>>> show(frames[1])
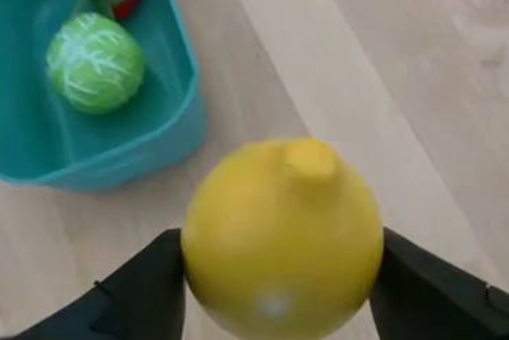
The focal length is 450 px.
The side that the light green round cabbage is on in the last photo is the left.
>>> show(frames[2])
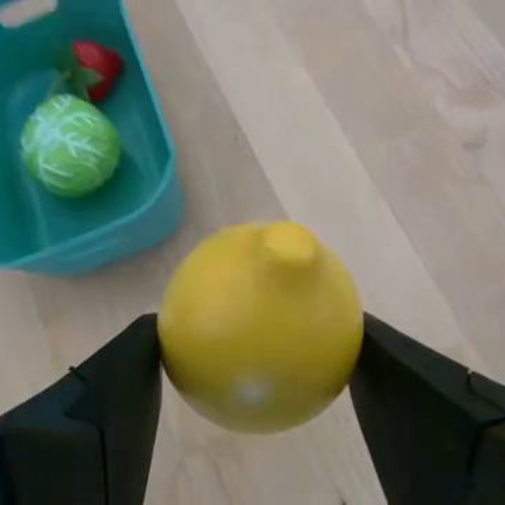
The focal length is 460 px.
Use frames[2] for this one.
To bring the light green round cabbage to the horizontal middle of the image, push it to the right.
